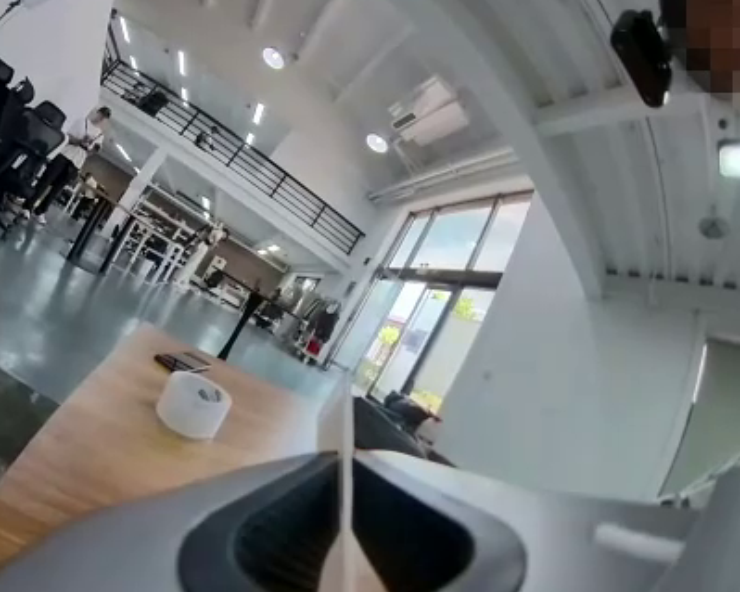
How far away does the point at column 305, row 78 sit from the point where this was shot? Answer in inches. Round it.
210 in
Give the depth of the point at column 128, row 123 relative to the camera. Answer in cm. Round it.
385 cm
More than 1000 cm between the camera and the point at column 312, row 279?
Nope
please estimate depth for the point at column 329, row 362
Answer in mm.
5508 mm
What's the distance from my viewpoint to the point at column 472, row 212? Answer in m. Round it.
5.46 m
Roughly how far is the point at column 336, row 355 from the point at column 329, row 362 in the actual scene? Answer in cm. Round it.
28 cm
